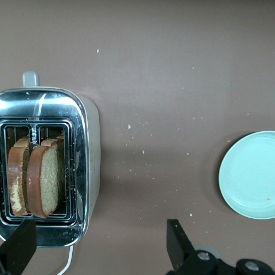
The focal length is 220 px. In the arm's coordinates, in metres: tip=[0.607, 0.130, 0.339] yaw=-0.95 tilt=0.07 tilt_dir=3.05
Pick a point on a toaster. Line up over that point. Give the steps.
Toaster: at (85, 149)
Going straight down, the gripper lands at: (118, 145)
Error right in the picture: about -0.042 m
Error up in the picture: about 0.026 m
Picture right, in the arm's axes = (cos(yaw), sin(yaw)) = (cos(-0.95), sin(-0.95)) = (0.582, -0.813)
Picture up, in the arm's axes = (-sin(yaw), cos(yaw)) = (0.813, 0.582)
Move = error right * picture right + error up * picture up = -0.042 * (0.582, -0.813) + 0.026 * (0.813, 0.582) = (-0.003, 0.049) m
New position = tip + move = (0.607, 0.130) + (-0.003, 0.049) = (0.604, 0.179) m
Distance to move = sqrt((-0.003)^2 + 0.049^2) = 0.049 m
Lined up before the move (within 0.02 m)? 0.049 >= 0.02, so no
